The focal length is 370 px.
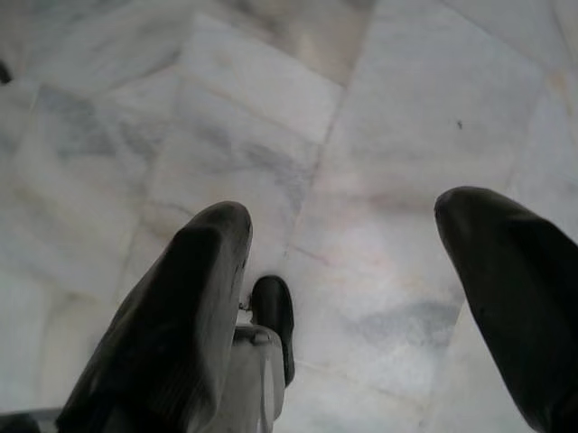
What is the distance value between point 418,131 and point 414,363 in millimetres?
404

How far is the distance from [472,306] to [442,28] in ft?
2.216

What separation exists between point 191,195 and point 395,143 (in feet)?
1.205

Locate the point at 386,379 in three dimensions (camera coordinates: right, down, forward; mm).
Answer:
(168, 293, 642)

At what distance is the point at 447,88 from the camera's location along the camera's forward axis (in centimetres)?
62.9

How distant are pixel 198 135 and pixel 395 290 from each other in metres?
0.439

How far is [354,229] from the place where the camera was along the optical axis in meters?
0.639

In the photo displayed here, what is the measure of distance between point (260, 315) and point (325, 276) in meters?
0.130

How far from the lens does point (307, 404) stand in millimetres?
648

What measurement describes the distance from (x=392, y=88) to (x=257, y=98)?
23.4 centimetres

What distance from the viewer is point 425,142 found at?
2.076 feet

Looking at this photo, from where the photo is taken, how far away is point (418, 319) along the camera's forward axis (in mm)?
637

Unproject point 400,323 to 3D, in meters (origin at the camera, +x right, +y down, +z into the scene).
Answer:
(0.192, 0.193, 0.638)

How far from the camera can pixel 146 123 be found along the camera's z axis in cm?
65.9

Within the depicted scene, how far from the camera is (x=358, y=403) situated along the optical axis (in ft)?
2.117

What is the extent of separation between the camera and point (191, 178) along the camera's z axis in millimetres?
652

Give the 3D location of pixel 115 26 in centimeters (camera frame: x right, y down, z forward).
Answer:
(-34.6, -36.7, 71.8)

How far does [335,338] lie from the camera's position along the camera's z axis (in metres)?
0.643
